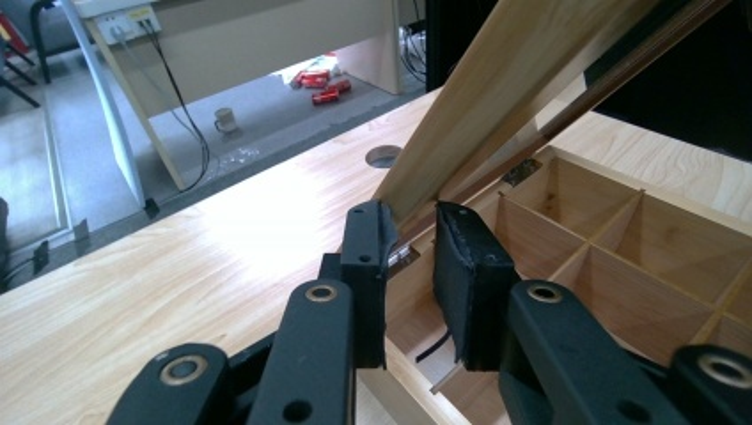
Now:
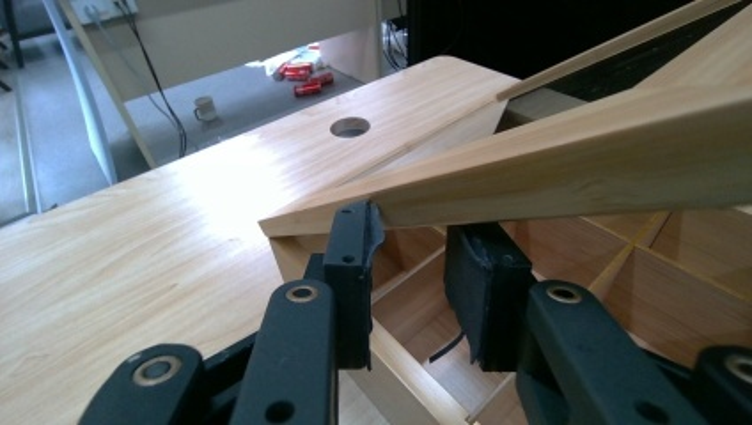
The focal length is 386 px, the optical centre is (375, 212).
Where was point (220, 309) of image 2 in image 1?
hidden
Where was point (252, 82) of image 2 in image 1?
[270, 90]
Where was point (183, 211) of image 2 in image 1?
[225, 253]
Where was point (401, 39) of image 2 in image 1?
[418, 43]
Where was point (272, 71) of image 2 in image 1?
[289, 79]
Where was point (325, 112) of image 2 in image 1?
[358, 139]
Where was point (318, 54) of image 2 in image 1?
[335, 60]
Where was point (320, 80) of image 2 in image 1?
[337, 87]
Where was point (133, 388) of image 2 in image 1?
on the gripper
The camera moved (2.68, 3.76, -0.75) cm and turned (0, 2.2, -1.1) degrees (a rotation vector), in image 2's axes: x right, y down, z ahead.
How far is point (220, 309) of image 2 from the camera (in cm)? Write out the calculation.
Same point in image 1: hidden, so can't triangulate
Depth ≈ 28.7 cm
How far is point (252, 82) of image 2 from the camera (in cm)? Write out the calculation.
Same point in image 1: (270, 90)
Lens distortion: small
Without the rotation = (270, 90) rotated by (0, -2.2, 1.1) degrees = (256, 86)
Parallax in x = 256 − 252 = 4 px, too small to triangulate
Depth ≈ 225.3 cm
